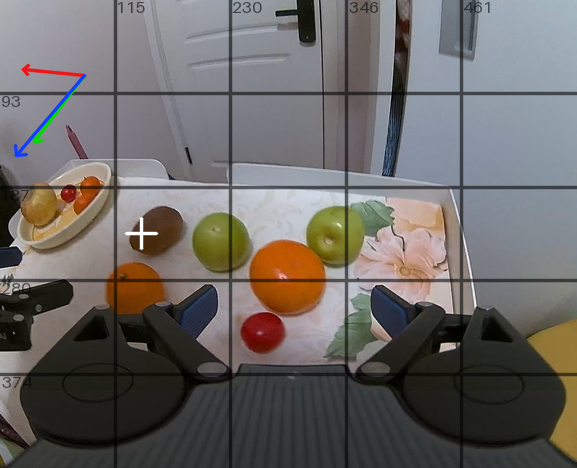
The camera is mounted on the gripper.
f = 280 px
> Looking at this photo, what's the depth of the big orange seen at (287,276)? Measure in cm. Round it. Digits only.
20
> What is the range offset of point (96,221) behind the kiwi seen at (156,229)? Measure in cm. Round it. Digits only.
6
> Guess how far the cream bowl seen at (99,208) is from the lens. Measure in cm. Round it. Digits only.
33
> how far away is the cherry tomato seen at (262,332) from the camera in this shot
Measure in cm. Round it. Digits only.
19
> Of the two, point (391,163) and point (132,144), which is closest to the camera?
point (391,163)
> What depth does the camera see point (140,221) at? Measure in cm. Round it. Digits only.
28
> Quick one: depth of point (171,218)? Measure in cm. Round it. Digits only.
28
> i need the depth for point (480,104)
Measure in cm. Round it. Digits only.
25
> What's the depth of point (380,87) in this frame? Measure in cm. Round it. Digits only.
29
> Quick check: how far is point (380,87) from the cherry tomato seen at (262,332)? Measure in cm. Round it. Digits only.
29
